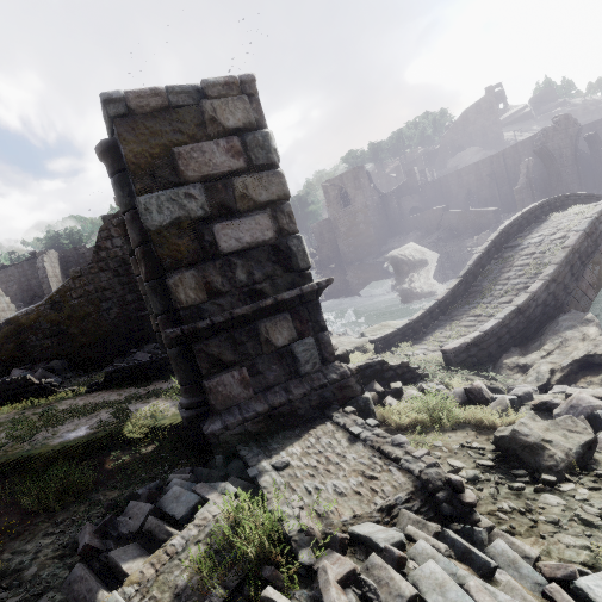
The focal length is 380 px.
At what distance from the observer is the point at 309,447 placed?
5848 mm

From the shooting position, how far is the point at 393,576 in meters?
3.07

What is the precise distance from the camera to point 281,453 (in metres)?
5.77

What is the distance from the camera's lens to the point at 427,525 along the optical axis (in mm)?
3799

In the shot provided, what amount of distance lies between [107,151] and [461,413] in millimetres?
7650

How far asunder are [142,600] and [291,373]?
414cm

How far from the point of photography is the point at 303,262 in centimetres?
700

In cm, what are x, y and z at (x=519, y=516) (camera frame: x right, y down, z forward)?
(241, 241, 430)

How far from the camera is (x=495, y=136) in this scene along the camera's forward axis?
79481 mm

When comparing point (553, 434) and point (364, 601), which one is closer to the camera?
point (364, 601)

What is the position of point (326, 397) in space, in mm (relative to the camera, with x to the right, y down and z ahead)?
(444, 1794, 6989)

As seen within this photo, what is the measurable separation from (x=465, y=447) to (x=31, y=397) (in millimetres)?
11505

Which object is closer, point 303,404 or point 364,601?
point 364,601

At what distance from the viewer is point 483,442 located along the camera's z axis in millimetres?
6067

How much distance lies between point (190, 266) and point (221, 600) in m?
4.60

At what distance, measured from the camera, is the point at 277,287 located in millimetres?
6893

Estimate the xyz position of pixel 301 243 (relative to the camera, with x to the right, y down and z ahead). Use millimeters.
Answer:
(-23, -1017, 7001)

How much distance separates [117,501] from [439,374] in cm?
779

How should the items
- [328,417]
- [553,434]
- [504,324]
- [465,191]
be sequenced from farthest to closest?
[465,191], [504,324], [328,417], [553,434]

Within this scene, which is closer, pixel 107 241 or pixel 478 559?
pixel 478 559

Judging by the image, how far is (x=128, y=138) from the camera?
595 centimetres

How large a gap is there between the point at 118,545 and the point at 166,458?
233 cm

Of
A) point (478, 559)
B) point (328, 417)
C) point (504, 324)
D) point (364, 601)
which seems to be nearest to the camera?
point (364, 601)
